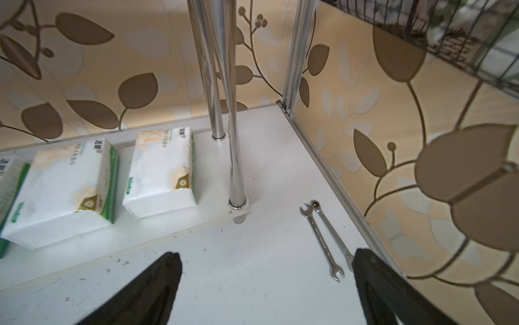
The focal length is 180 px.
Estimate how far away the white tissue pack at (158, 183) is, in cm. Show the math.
Actual span ≈ 13.4 cm
Edge pixels: (157, 130), (159, 213)
Span in the image = √((159 − 157)² + (213 − 130)²) = 83 px
Depth = focal length × actual span / span in the image = 180 × 13.4 / 83 = 29.1 cm
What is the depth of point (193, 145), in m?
0.36
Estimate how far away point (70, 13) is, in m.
0.33
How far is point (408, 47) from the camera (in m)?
0.27
